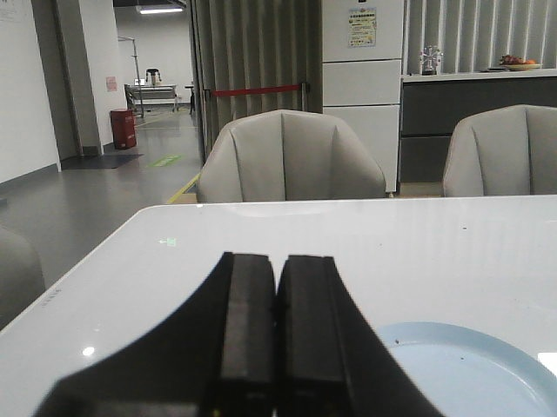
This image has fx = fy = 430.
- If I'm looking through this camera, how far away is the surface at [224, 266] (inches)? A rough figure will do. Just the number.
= 4
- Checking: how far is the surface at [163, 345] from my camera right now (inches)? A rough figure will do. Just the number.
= 3
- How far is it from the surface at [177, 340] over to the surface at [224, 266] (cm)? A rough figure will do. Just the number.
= 3
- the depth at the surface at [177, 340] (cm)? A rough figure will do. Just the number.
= 8
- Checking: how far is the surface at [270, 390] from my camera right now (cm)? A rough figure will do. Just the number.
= 7
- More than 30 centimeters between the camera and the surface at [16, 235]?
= yep
